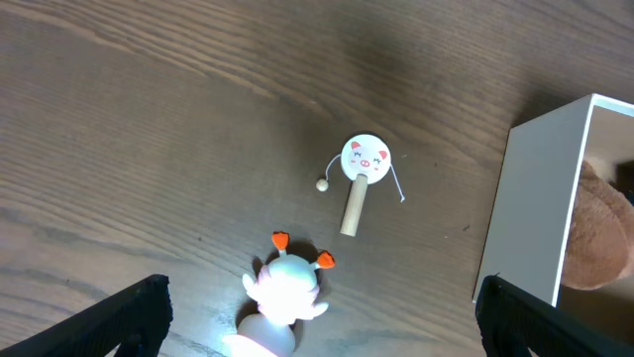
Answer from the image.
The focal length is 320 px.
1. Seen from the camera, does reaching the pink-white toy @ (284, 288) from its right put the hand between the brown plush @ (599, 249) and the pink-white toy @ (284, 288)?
yes
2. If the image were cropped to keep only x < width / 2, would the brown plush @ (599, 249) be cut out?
yes
